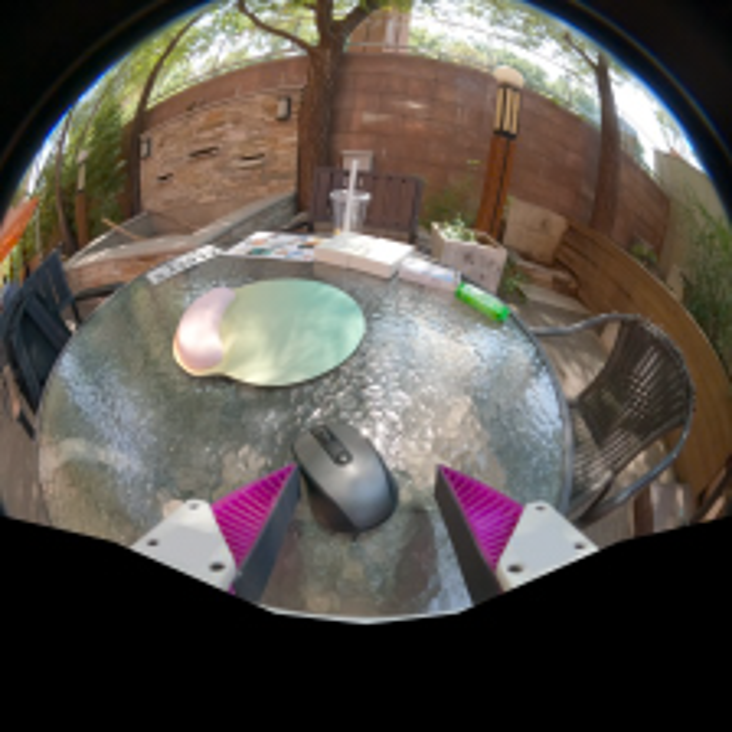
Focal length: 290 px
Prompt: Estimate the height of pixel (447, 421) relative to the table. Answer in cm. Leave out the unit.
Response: 0.0

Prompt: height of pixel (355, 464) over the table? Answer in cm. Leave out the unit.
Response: 3.2

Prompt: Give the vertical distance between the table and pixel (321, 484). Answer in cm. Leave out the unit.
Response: 3.0

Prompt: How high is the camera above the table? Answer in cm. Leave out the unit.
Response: 20.6

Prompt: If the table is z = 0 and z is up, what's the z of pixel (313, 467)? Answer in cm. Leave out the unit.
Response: 2.9

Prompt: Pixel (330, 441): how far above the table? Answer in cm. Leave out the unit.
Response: 2.9

